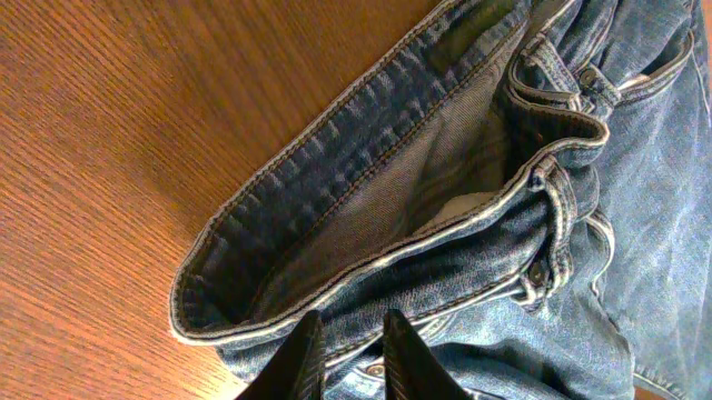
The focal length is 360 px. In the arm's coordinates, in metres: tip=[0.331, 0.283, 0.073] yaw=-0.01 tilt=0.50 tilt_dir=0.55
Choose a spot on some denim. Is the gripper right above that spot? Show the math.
Denim: at (537, 266)
Where the gripper would land: (279, 239)
Error right in the picture: about 0.086 m
Error up in the picture: about -0.001 m
Picture right, in the arm's axes = (cos(yaw), sin(yaw)) = (cos(-0.01), sin(-0.01)) = (1.000, -0.010)
Picture up, in the arm's axes = (-sin(yaw), cos(yaw)) = (0.010, 1.000)
Move = error right * picture right + error up * picture up = 0.086 * (1.000, -0.010) + (-0.001) * (0.010, 1.000) = (0.086, -0.002) m
Target = tip + move = (0.331, 0.283) + (0.086, -0.002) = (0.417, 0.281) m
Distance to move = sqrt(0.086^2 + (-0.002)^2) = 0.086 m
Lined up (within 0.02 m)? 0.086 >= 0.02, so no
